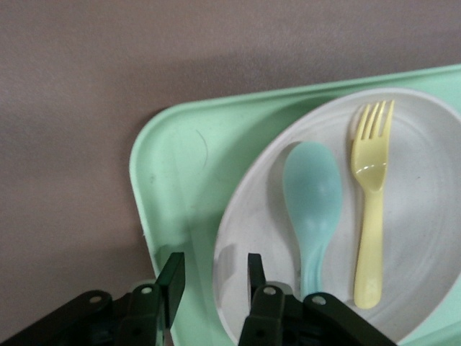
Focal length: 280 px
The distance from the camera to the plate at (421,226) is 20.2 centimetres.
Along the gripper's pointing direction, the fork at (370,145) lies ahead of the fingertips by 1.1 centimetres.
From the end effector fingertips to the teal spoon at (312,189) it is 7.8 centimetres.
The tray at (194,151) sits 7.7 centimetres from the gripper's fingertips.
Depth aside, aligning with the plate needs a move of 14.8 centimetres to the right and 2.2 centimetres up.
Measured left/right from the fingertips, the fork sits 9.4 centimetres to the right.
